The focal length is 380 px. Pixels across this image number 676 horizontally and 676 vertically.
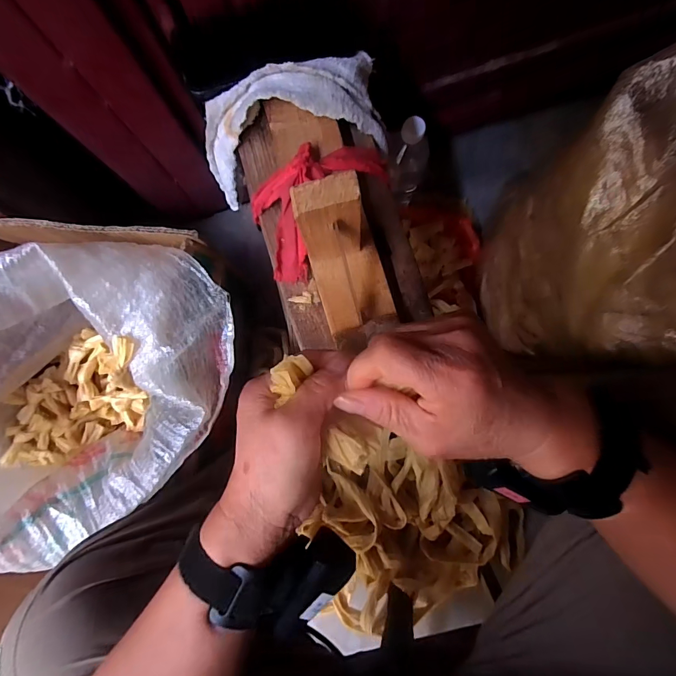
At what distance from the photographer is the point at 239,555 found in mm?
217

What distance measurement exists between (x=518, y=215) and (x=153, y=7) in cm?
46.1

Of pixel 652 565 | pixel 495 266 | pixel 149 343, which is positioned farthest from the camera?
pixel 495 266

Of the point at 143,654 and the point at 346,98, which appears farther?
the point at 346,98

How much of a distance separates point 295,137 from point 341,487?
43.6 cm

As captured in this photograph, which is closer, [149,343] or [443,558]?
[149,343]

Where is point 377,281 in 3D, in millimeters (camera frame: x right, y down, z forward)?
(34, -49, 330)

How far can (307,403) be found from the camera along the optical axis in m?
0.220

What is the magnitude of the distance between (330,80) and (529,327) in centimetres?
39.0

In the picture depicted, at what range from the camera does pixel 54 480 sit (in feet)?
1.302

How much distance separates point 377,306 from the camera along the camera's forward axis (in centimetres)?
32.9

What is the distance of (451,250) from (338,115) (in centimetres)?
35.9

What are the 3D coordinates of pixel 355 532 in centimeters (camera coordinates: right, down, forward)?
(2.5, 28.7, 56.3)

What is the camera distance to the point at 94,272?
395 millimetres

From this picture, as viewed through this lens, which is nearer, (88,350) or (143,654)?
(143,654)

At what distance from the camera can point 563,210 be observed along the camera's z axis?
0.404 metres

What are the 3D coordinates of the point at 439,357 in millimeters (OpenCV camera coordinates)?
(51, 10, 193)

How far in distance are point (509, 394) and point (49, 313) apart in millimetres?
479

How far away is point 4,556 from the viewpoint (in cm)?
35.6

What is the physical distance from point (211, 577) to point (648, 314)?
0.400 m

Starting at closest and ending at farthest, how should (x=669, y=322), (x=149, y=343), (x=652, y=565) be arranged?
(x=652, y=565) < (x=669, y=322) < (x=149, y=343)

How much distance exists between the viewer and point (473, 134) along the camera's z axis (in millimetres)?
686

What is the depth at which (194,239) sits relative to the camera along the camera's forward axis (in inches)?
17.32
